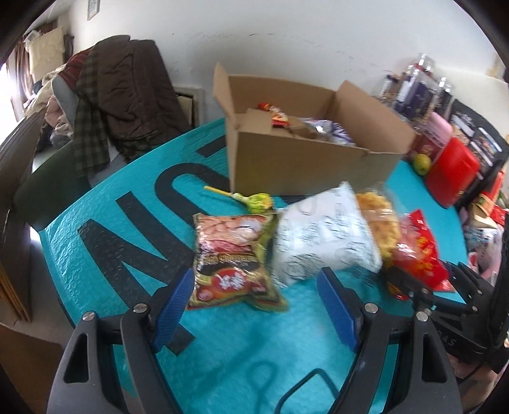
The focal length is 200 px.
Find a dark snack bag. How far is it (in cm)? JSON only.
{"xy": [230, 273], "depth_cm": 13.7}
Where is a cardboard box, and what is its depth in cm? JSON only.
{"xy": [271, 160], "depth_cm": 18.7}
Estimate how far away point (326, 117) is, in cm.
38.7
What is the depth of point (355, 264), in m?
0.131
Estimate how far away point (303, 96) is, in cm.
34.5
